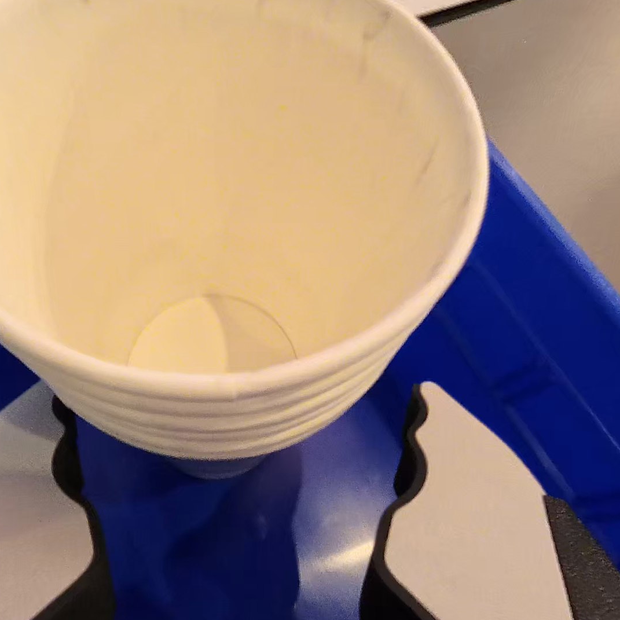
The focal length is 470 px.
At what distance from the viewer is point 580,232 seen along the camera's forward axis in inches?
11.78

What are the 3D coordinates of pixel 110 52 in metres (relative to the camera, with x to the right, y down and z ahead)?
(-0.042, -0.050, 0.102)

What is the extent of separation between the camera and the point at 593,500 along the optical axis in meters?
0.160

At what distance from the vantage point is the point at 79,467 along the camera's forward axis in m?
0.091

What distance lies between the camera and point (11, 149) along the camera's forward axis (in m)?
0.090

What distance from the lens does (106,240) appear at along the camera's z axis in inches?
4.59

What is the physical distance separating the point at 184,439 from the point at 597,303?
12.3 centimetres

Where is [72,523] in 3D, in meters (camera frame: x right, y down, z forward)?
(-0.040, 0.035, 0.067)

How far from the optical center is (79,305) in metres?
0.109

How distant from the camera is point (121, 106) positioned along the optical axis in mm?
108

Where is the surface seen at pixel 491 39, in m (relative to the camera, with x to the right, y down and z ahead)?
(0.111, -0.167, 0.367)

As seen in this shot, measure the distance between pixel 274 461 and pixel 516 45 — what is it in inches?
12.65

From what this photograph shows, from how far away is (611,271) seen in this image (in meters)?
0.289

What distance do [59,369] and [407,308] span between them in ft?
0.159

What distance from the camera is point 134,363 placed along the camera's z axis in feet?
0.421

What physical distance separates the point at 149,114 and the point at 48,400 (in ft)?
0.227
